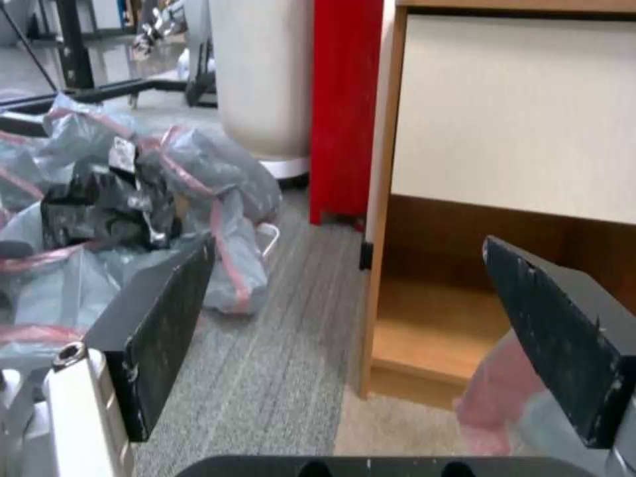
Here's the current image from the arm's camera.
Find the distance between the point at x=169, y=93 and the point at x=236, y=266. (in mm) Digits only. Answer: 2064
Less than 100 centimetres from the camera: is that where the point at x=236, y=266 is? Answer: Yes
